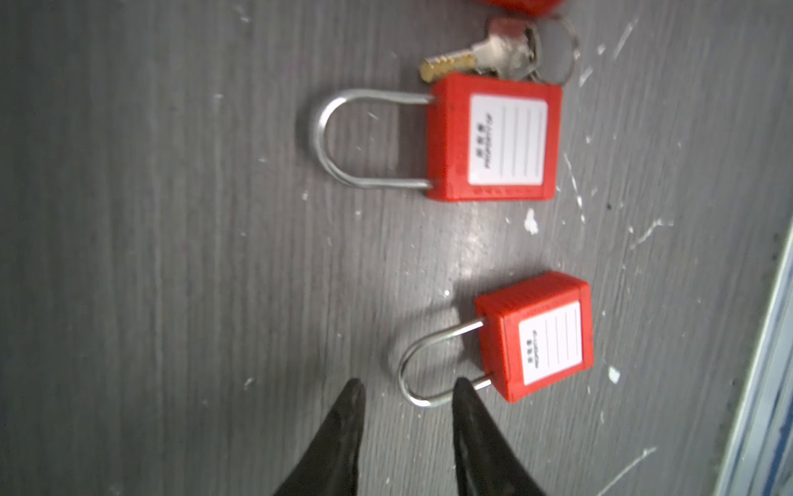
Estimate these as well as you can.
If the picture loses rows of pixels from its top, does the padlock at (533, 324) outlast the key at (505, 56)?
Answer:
Yes
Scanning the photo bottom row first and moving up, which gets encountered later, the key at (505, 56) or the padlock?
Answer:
The key
